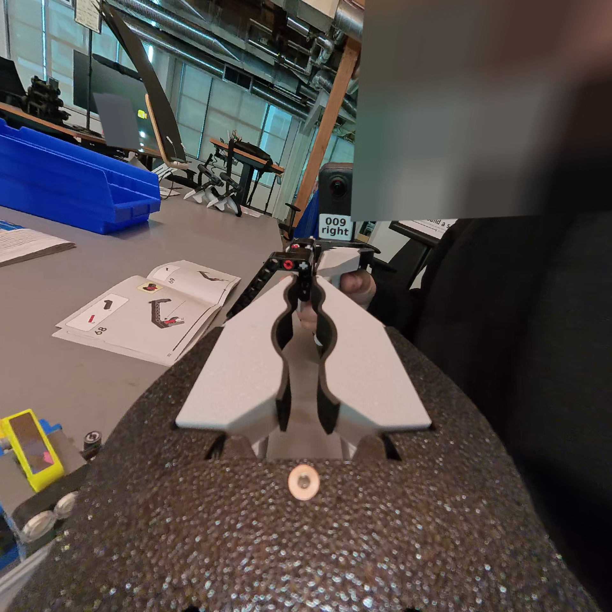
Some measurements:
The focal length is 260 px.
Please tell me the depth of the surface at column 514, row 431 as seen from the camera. 0.191 meters.
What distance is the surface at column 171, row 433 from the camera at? 0.062 meters.
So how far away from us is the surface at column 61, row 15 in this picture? 4.511 meters.
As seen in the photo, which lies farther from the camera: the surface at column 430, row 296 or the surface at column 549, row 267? The surface at column 430, row 296.
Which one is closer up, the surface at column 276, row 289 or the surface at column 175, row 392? The surface at column 175, row 392.
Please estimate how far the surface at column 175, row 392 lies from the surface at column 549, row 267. 0.281 meters.
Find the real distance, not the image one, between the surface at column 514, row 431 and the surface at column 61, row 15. 8.084 meters.
